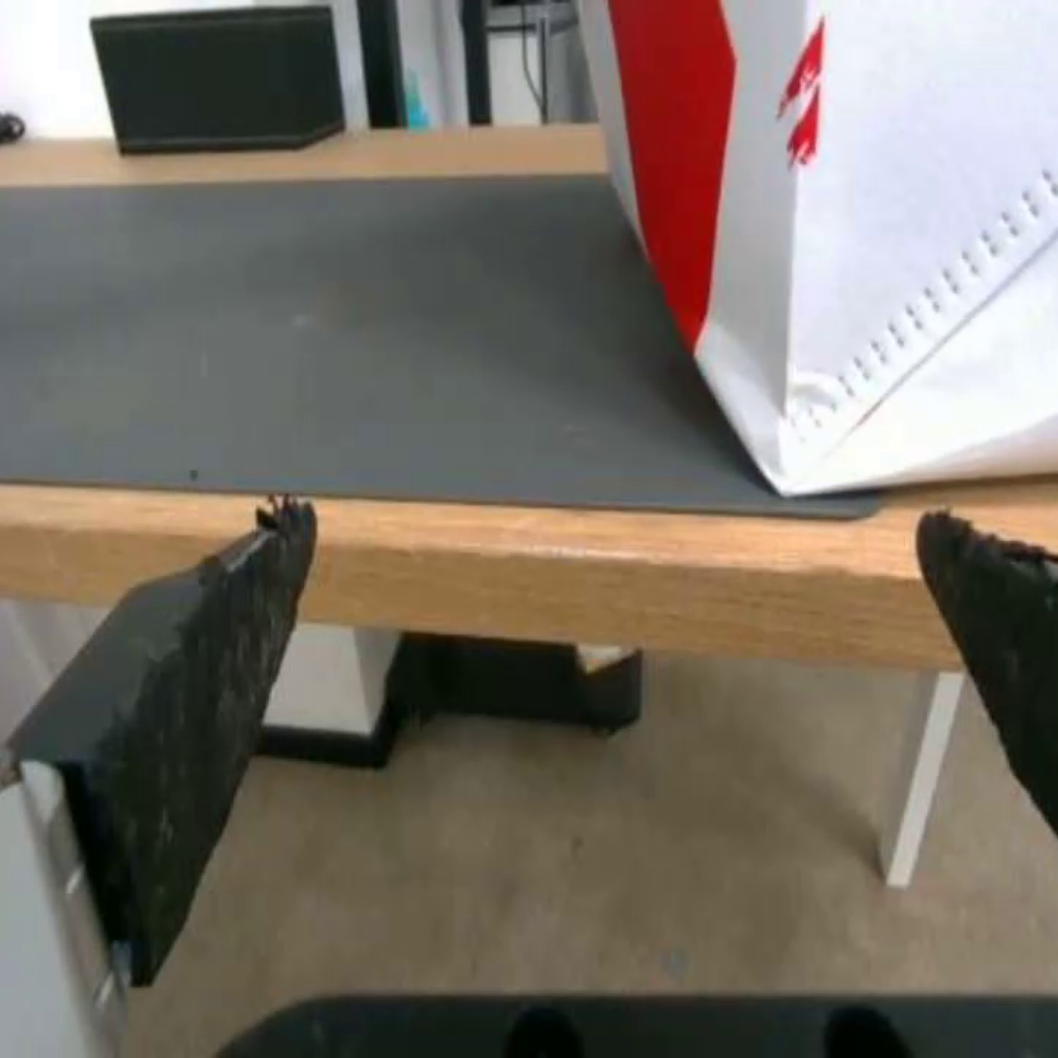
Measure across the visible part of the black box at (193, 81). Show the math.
Physical span: about 23.1 cm
Edge pixels: (106, 86), (338, 74)
Apparent span = sqrt((338 - 106)^2 + (86 - 74)^2) = 232 px
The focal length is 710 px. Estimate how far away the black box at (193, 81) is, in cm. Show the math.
Distance from the camera = focal length * physical span / apparent span = 710 * 23.1 / 232 = 70.7 cm
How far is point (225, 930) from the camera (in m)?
1.027
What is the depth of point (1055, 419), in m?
0.200
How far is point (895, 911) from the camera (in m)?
1.001
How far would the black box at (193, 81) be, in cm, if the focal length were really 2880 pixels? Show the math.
Distance from the camera = focal length * physical span / apparent span = 2880 * 23.1 / 232 = 286.8 cm
